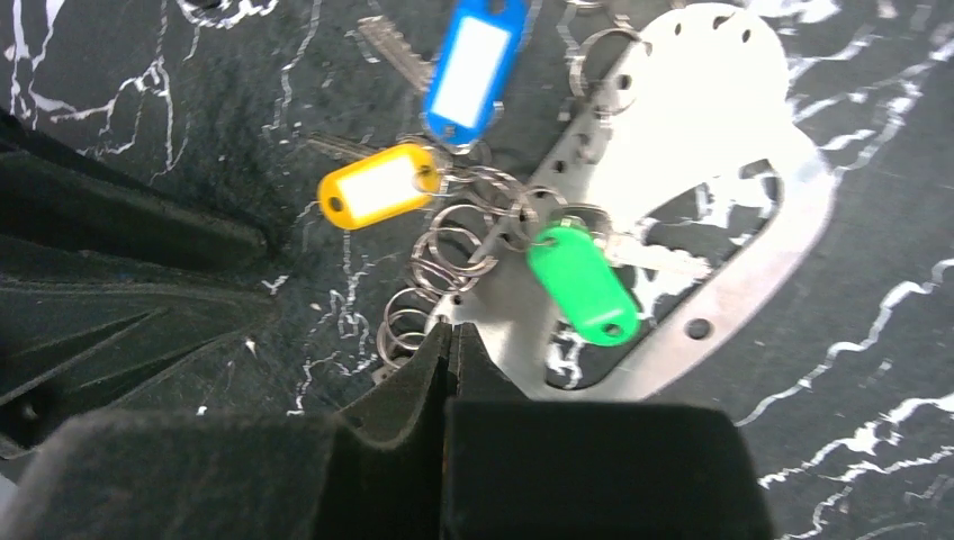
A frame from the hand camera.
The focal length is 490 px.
Reading the photo as a north-up map, which of the blue-tagged key located at (x=485, y=33) or the yellow-tagged key located at (x=379, y=188) would you reach first when walking in from its northern edge?

the blue-tagged key

If a pointer landed on the green key located at (x=567, y=263) when it was meant for the yellow-tagged key located at (x=379, y=188), which direction would correct it, left or right?

left

If paper is unrolled rightward across the image from beyond both, which of the yellow-tagged key located at (x=379, y=188) or the green key located at (x=567, y=263) vanishes under it second?

the green key

